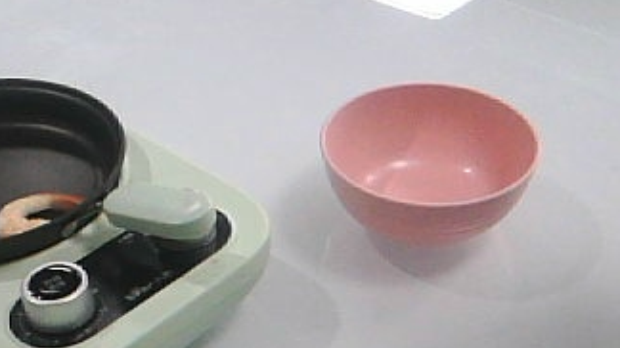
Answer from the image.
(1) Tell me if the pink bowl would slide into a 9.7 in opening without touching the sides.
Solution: Yes
